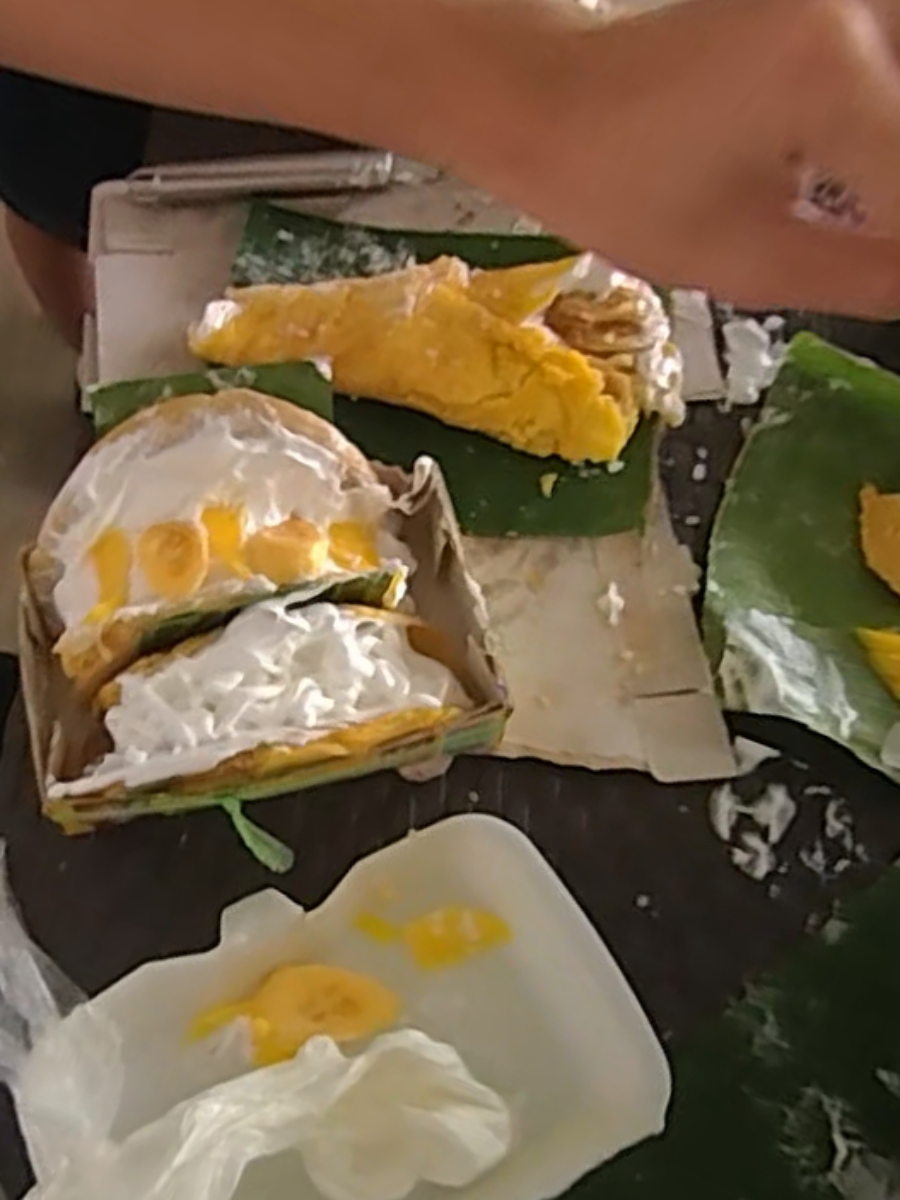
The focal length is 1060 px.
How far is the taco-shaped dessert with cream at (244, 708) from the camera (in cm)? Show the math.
Endpoints: (68, 788), (467, 698)
True span ~ 13.5 cm
Span in the image = sqrt((467 - 68)**2 + (788 - 698)**2) = 409 px
Distance = focal length * true span / span in the image = 1060 * 13.5 / 409 = 35.0 cm
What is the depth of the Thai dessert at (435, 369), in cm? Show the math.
Endpoints: (226, 295), (653, 413)
True span ~ 18.1 cm
Span in the image = sqrt((653 - 226)**2 + (413 - 295)**2) = 443 px
Distance = focal length * true span / span in the image = 1060 * 18.1 / 443 = 43.3 cm
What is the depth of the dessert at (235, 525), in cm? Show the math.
Endpoints: (42, 607), (375, 465)
True span ~ 12.8 cm
Span in the image = sqrt((375 - 42)**2 + (607 - 465)**2) = 362 px
Distance = focal length * true span / span in the image = 1060 * 12.8 / 362 = 37.5 cm
